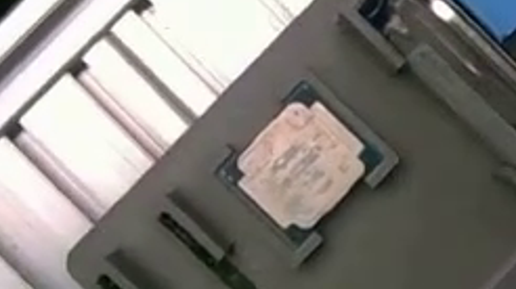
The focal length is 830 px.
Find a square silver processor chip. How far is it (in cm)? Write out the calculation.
Pixel: (303, 164)
Edges: (261, 209), (341, 123)
Apparent size = √((341 - 261)² + (209 - 123)²) = 117 px
True size ≈ 4.9 cm
Depth = focal length · true size / apparent size = 830 · 4.9 / 117 = 34.8 cm
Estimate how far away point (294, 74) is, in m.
0.359
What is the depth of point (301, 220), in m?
0.347
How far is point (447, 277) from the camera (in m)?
0.361
